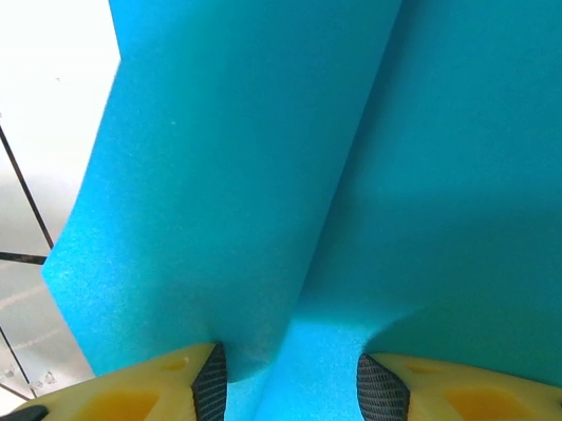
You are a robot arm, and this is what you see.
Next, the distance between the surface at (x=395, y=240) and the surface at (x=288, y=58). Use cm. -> Approx. 3.6 centimetres.
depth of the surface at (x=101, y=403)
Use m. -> Approx. 0.068 metres.
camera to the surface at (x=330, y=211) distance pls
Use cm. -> Approx. 7.8 centimetres.
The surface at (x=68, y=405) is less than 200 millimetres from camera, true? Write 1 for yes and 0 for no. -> 1
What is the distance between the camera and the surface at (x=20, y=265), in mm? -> Approx. 175 millimetres.
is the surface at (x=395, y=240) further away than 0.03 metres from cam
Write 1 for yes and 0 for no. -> 1
